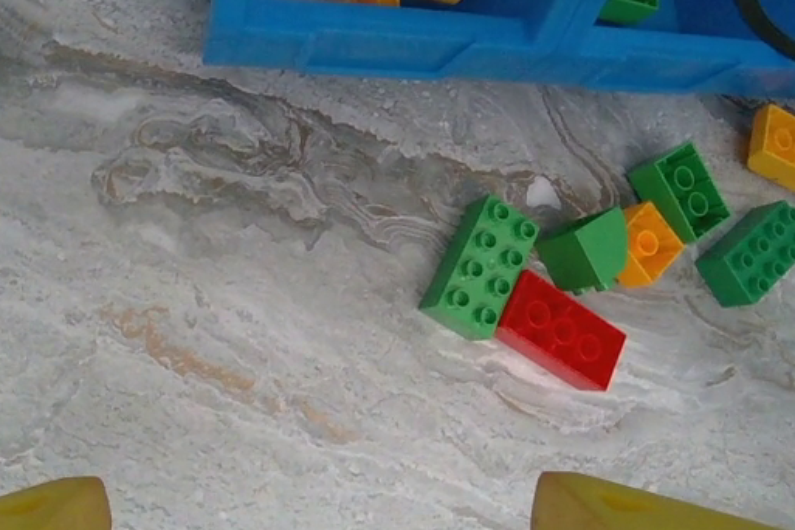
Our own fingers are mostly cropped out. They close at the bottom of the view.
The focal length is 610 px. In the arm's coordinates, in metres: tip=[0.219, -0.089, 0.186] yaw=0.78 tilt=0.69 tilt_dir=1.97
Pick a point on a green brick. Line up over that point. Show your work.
Green brick: pixel (676, 182)
Where the gripper would land: (198, 436)
Error right in the image ≈ 0.245 m
Error up in the image ≈ 0.127 m
Image right, in the arm's axes = (cos(yaw), sin(yaw)) = (cos(0.78), sin(0.78)) = (0.711, 0.703)
Image up, in the arm's axes = (-sin(yaw), cos(yaw)) = (-0.703, 0.711)
Move = error right × image right + error up × image up = 0.245 × (0.711, 0.703) + 0.127 × (-0.703, 0.711) = (0.085, 0.263) m
Target = tip + move = (0.219, -0.089) + (0.085, 0.263) = (0.304, 0.174) m
Distance to move = √(0.085² + 0.263²) = 0.276 m
Lined up before the move (within 0.02 m)? 0.276 ≥ 0.02, so no
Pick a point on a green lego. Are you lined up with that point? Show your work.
Green lego: pixel (465, 298)
Where the gripper would land: (198, 436)
Error right in the image ≈ 0.117 m
Error up in the image ≈ 0.060 m
Image right, in the arm's axes = (cos(yaw), sin(yaw)) = (cos(0.78), sin(0.78)) = (0.711, 0.703)
Image up, in the arm's axes = (-sin(yaw), cos(yaw)) = (-0.703, 0.711)
Move = error right × image right + error up × image up = 0.117 × (0.711, 0.703) + 0.060 × (-0.703, 0.711) = (0.041, 0.125) m
Target = tip + move = (0.219, -0.089) + (0.041, 0.125) = (0.260, 0.036) m
Distance to move = √(0.041² + 0.125²) = 0.132 m
Lined up (within 0.02 m)? 0.132 ≥ 0.02, so no
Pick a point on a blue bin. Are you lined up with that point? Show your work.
Blue bin: pixel (524, 24)
Where the gripper would land: (198, 436)
Error right in the image ≈ 0.129 m
Error up in the image ≈ 0.176 m
Image right, in the arm's axes = (cos(yaw), sin(yaw)) = (cos(0.78), sin(0.78)) = (0.711, 0.703)
Image up, in the arm's axes = (-sin(yaw), cos(yaw)) = (-0.703, 0.711)
Move = error right × image right + error up × image up = 0.129 × (0.711, 0.703) + 0.176 × (-0.703, 0.711) = (-0.032, 0.216) m
Target = tip + move = (0.219, -0.089) + (-0.032, 0.216) = (0.187, 0.127) m
Distance to move = √((-0.032)² + 0.216²) = 0.218 m
Lined up (within 0.02 m)? 0.218 ≥ 0.02, so no
